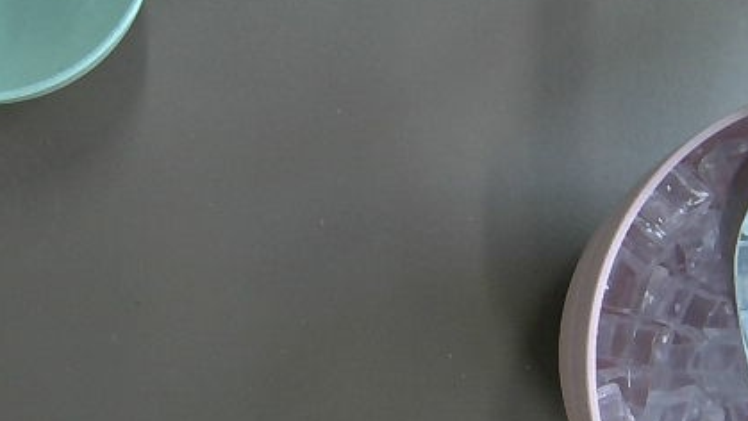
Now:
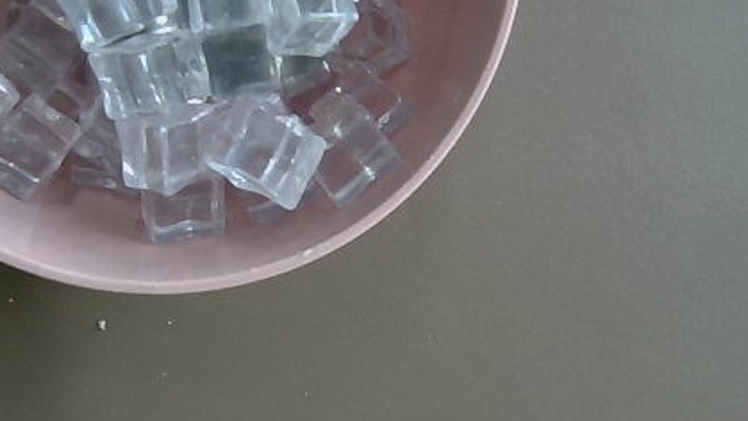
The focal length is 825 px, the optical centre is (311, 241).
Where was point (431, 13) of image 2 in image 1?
out of view
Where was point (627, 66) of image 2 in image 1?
out of view
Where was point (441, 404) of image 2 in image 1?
out of view
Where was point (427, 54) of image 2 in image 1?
out of view
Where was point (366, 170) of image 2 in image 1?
out of view
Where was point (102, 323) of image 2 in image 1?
out of view
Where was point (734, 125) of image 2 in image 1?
out of view
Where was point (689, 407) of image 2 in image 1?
out of view
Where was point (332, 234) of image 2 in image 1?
out of view
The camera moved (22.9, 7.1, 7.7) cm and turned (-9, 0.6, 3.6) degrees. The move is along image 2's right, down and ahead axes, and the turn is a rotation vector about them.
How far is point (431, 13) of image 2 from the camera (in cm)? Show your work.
Match in image 1: out of view, so can't triangulate
Depth ≈ 27.3 cm
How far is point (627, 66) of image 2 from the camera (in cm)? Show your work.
Match in image 1: out of view, so can't triangulate
Depth ≈ 33.6 cm
